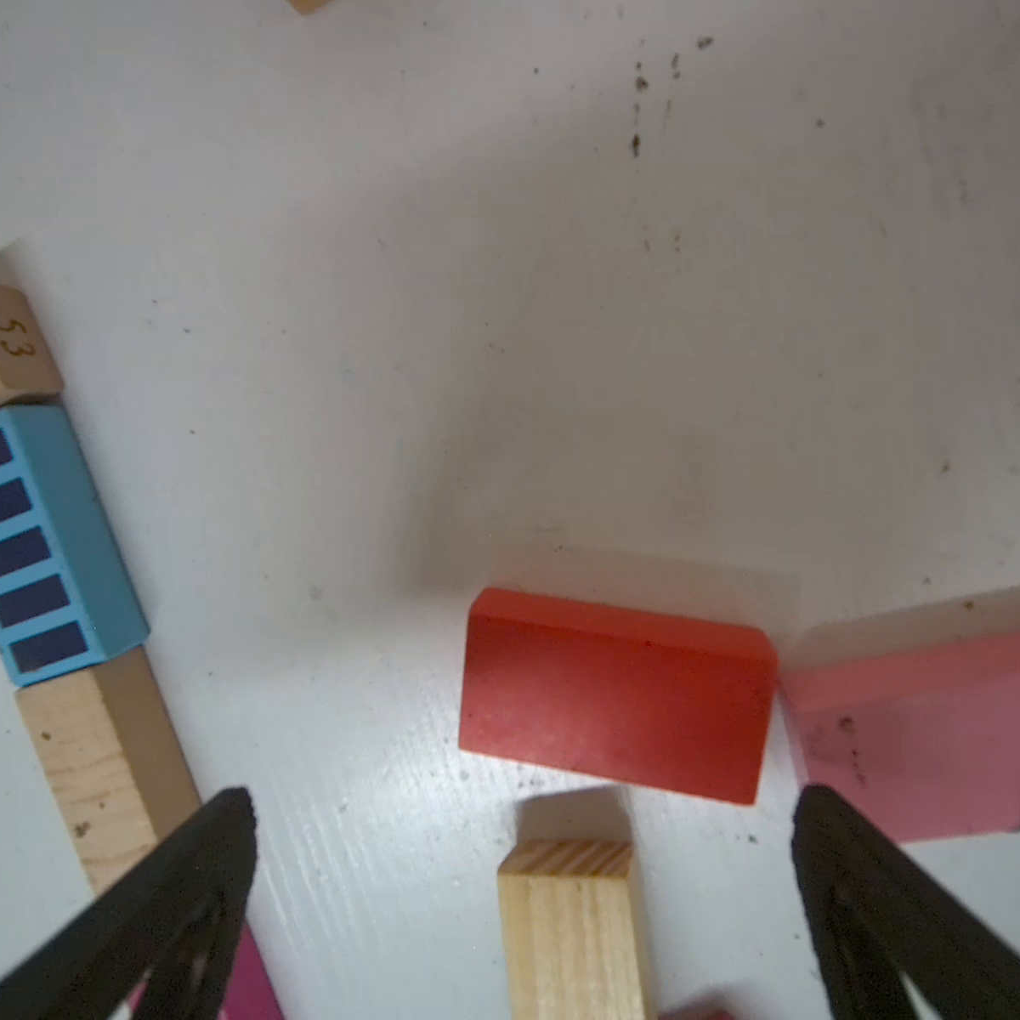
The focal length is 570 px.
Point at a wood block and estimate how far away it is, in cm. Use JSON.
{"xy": [568, 870], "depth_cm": 13.0}
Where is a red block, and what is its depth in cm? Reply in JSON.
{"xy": [617, 698], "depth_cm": 11.7}
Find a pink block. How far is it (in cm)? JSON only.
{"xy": [986, 734], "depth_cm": 10.5}
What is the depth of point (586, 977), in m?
0.130
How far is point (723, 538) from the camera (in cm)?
12.7
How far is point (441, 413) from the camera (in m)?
0.132
